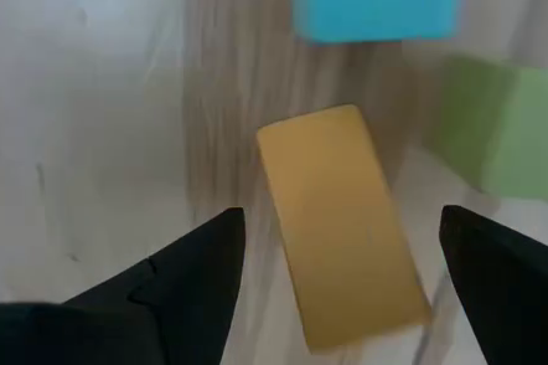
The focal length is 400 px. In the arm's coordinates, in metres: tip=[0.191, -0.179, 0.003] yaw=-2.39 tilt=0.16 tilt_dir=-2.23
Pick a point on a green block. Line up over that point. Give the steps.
Green block: at (526, 133)
Spot straight below the gripper: (343, 225)
Offset right in the picture ≈ 0.037 m
Offset up in the picture ≈ 0.029 m
Picture right, in the arm's axes = (cos(yaw), sin(yaw)) = (cos(-2.39), sin(-2.39)) = (-0.731, -0.683)
Picture up, in the arm's axes = (-sin(yaw), cos(yaw)) = (0.683, -0.731)
Move = offset right * picture right + offset up * picture up = 0.037 * (-0.731, -0.683) + 0.029 * (0.683, -0.731) = (-0.007, -0.046) m
Goal = tip + move = (0.191, -0.179) + (-0.007, -0.046) = (0.184, -0.225) m
Length of the move = sqrt((-0.007)^2 + (-0.046)^2) = 0.047 m
Already lined up (within 0.02 m)? 0.047 >= 0.02, so no
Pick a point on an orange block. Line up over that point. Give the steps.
Orange block: at (340, 226)
Spot straight below the gripper: (343, 225)
Offset right in the picture ≈ -0.005 m
Offset up in the picture ≈ 0.008 m
Picture right, in the arm's axes = (cos(yaw), sin(yaw)) = (cos(-2.39), sin(-2.39)) = (-0.731, -0.683)
Picture up, in the arm's axes = (-sin(yaw), cos(yaw)) = (0.683, -0.731)
Move = offset right * picture right + offset up * picture up = -0.005 * (-0.731, -0.683) + 0.008 * (0.683, -0.731) = (0.009, -0.002) m
Goal = tip + move = (0.191, -0.179) + (0.009, -0.002) = (0.200, -0.181) m
Length of the move = sqrt(0.009^2 + (-0.002)^2) = 0.009 m
Already lined up (within 0.02 m)? 0.009 < 0.02, so yes
